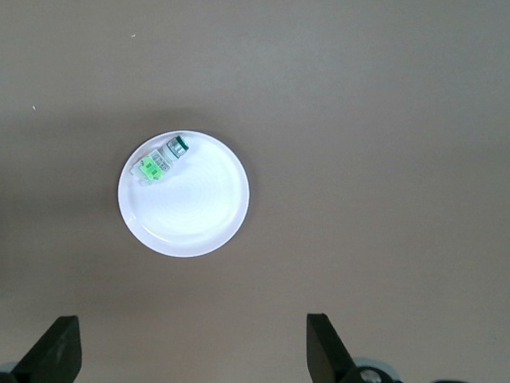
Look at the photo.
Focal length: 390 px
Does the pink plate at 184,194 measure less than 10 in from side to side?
yes
